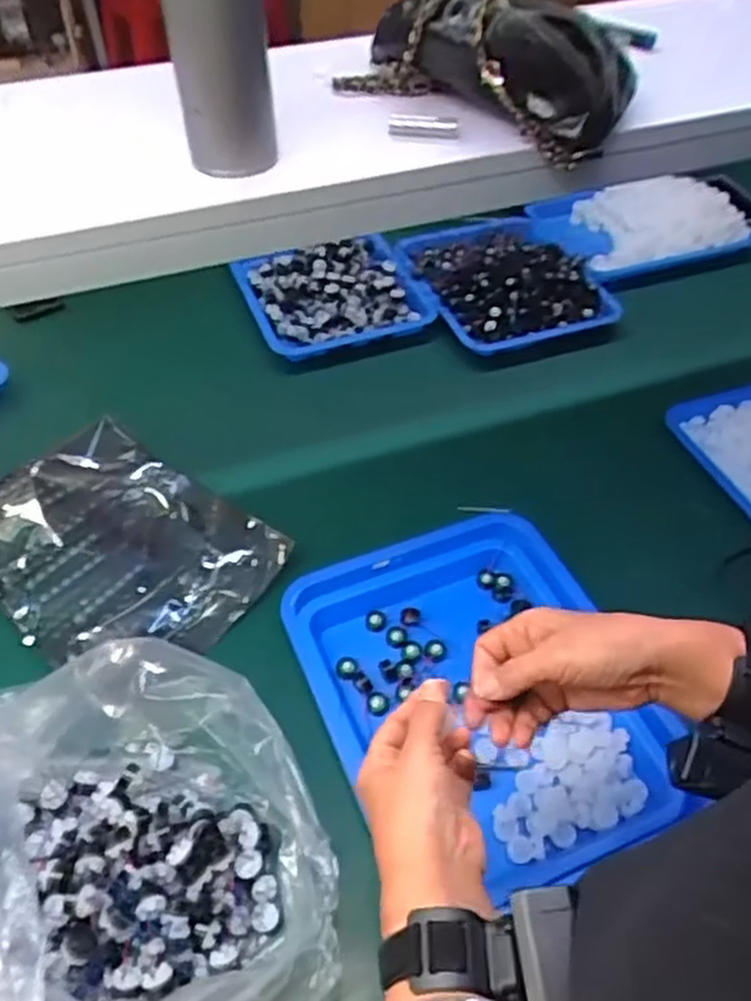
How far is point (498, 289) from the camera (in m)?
1.090
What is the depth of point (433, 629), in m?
0.721
